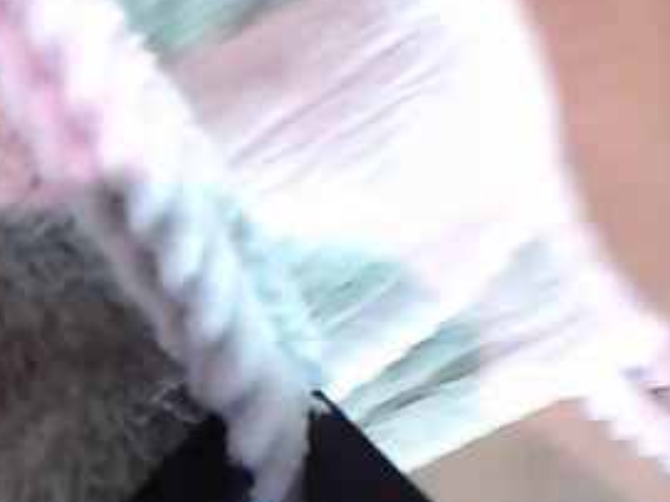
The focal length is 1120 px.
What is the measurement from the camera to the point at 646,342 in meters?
0.227

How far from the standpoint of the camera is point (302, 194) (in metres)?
0.192

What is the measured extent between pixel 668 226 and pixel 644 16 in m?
0.042

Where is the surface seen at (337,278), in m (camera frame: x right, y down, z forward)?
(0.000, 0.005, 0.196)

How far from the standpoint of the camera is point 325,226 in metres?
0.193

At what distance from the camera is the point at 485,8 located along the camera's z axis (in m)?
0.205

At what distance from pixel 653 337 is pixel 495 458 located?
40 mm

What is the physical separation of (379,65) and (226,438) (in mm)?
100

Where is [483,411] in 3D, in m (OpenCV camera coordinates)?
(0.028, 0.030, 0.216)

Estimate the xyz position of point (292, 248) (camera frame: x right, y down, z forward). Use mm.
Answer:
(-7, 0, 191)

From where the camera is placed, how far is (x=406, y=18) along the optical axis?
7.79 inches

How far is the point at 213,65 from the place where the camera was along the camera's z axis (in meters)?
0.189

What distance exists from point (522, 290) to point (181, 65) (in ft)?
0.253

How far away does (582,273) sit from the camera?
22.0cm

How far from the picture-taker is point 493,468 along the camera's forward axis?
0.221 metres

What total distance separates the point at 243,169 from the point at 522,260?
0.059 metres

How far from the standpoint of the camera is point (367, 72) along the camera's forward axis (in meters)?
0.197

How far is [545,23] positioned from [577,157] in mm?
26
